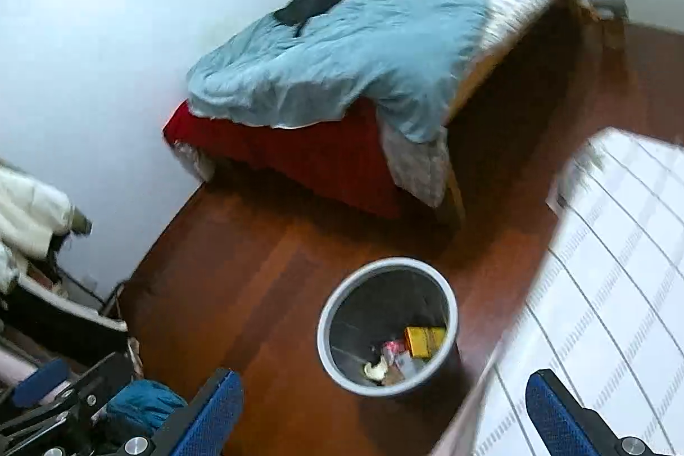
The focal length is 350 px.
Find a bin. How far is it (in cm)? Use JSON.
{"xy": [388, 327], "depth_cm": 73.8}
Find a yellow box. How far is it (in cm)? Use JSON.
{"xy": [424, 341], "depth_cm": 62.5}
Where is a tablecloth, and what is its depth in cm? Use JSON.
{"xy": [667, 330], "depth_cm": 24.7}
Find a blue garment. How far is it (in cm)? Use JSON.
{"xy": [145, 400], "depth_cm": 74.4}
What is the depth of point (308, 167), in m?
1.024
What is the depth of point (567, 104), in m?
1.106
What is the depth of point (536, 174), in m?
0.972
